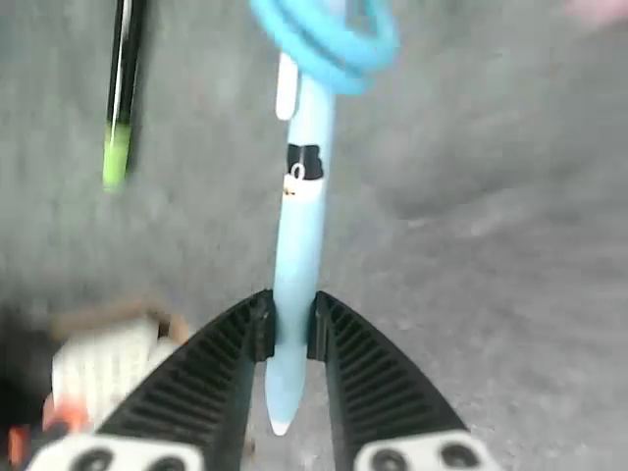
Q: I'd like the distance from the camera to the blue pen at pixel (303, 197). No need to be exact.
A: about 0.12 m
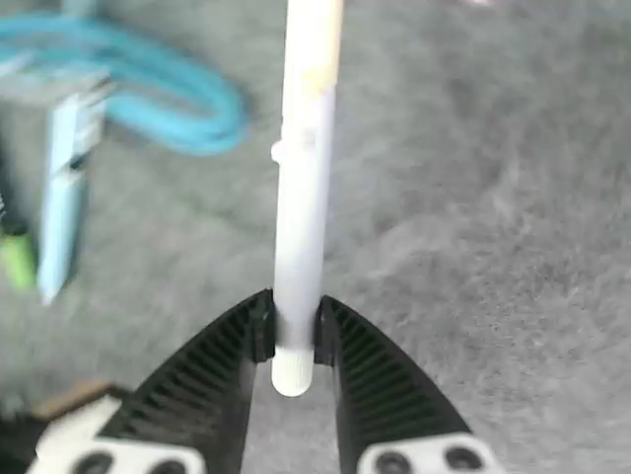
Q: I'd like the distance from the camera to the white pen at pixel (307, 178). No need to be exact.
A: about 0.11 m
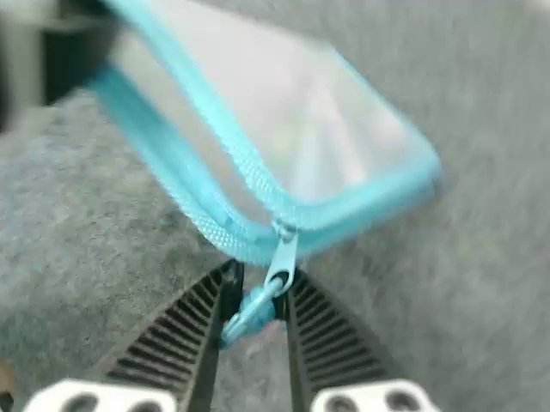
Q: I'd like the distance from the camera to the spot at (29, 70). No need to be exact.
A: about 0.11 m
